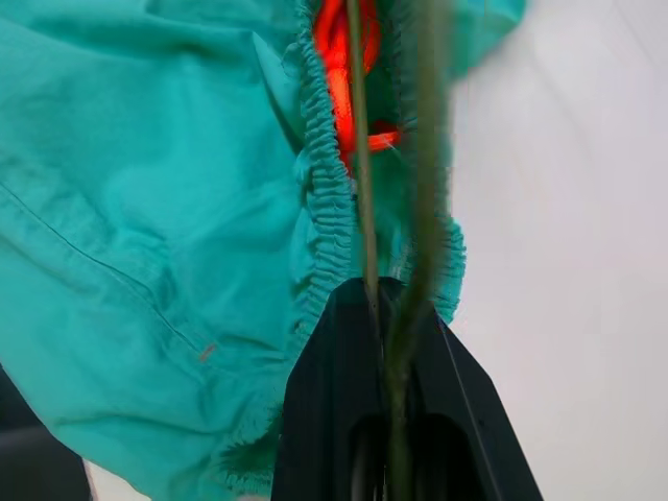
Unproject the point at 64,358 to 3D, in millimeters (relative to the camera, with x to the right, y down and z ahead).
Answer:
(-84, 34, 129)

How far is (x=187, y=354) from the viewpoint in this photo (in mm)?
129

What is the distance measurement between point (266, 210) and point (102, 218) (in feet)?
0.185

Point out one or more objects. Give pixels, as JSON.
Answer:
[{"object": "wire hanger", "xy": [363, 157]}]

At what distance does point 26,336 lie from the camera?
0.428 feet

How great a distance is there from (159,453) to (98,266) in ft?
0.201

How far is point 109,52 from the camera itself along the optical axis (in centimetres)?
15.1

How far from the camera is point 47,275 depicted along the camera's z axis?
13.6 centimetres

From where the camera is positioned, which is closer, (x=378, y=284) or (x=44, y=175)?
(x=378, y=284)

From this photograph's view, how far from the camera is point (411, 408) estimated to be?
6.2 cm

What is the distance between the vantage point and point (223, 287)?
0.134 meters

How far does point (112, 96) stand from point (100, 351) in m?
0.091

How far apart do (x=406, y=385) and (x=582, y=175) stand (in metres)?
0.212

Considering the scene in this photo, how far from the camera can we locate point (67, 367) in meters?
0.128

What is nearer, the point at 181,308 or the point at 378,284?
the point at 378,284

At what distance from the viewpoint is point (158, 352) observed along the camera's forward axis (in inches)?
5.06

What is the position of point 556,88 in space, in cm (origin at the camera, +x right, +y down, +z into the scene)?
(12.9, -9.2, 23.0)

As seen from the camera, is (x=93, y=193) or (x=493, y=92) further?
(x=493, y=92)
